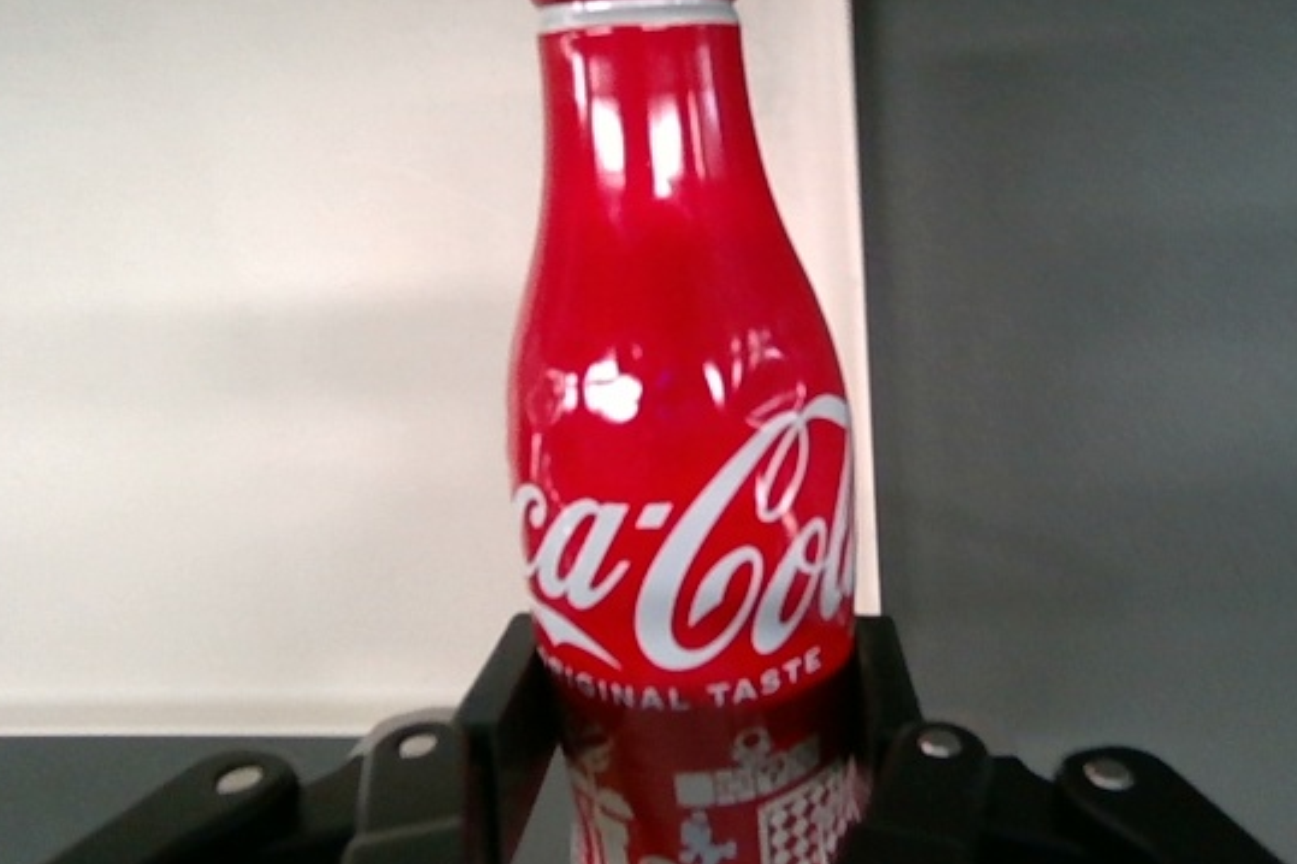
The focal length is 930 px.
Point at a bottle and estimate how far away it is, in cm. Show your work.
Position in the image: (677, 391)
Opposite edges: (511, 386), (838, 371)
Size in pixels = sqrt((838 - 511)**2 + (386 - 371)**2) = 327 px
Real size ~ 4.3 cm
Depth = focal length * real size / size in pixels = 930 * 4.3 / 327 = 12.2 cm
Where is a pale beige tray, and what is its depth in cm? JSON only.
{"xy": [253, 126], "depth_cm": 27.1}
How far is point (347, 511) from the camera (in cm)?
29.2
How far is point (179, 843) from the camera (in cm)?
9.0
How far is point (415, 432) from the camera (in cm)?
28.4
